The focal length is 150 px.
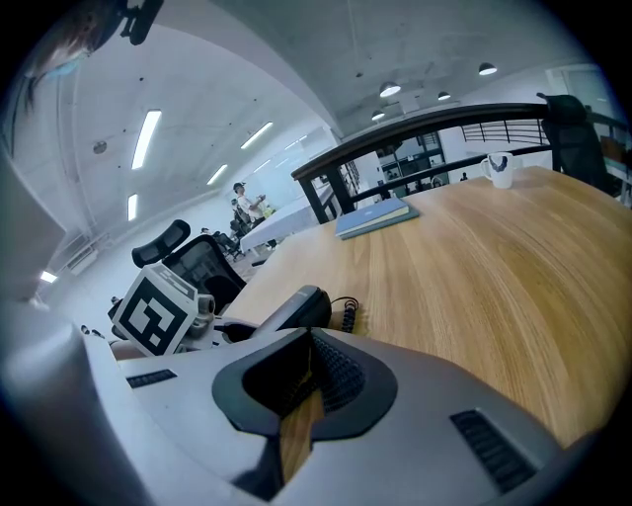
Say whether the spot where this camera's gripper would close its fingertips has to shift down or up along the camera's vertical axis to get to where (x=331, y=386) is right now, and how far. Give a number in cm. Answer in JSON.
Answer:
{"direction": "down", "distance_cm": 3.1}

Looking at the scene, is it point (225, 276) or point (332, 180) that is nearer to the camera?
point (332, 180)

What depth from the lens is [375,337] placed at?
161 millimetres

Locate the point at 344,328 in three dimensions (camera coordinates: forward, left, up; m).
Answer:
(0.185, -0.039, -0.099)

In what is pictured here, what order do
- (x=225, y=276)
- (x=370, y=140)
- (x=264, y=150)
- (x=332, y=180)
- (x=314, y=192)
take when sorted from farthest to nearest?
(x=264, y=150), (x=225, y=276), (x=314, y=192), (x=332, y=180), (x=370, y=140)

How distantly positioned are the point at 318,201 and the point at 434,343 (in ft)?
2.419

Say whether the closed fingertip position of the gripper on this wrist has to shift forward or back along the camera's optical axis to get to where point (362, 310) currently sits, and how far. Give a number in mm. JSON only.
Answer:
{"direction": "forward", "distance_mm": 96}

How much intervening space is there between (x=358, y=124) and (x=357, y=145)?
5.631m

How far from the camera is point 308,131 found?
3.698 m

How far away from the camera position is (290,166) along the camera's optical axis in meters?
4.353

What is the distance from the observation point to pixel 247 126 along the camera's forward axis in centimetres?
326.1

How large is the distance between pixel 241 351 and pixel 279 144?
5341 millimetres

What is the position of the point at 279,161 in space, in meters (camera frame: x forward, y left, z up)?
(4.306, 1.128, 2.987)

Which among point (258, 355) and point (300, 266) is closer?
point (258, 355)

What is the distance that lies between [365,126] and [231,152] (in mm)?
4713

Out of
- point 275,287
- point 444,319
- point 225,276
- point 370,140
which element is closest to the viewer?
point 444,319

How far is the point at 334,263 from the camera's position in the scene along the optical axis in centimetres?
33.6

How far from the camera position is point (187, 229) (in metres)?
0.685

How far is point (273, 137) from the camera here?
3.837 meters

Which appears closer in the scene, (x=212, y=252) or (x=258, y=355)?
(x=258, y=355)

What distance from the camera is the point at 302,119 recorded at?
11.215 feet

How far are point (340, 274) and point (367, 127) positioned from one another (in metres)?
6.419

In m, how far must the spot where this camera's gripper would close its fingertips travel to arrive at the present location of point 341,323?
0.112

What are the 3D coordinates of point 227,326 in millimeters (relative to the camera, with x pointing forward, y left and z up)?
(169, 115, -95)

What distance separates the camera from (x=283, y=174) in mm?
4482

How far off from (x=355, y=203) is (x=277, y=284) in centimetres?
53.5

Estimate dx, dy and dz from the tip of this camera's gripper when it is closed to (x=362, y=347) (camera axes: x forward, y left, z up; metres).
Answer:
(-0.032, -0.034, 0.000)
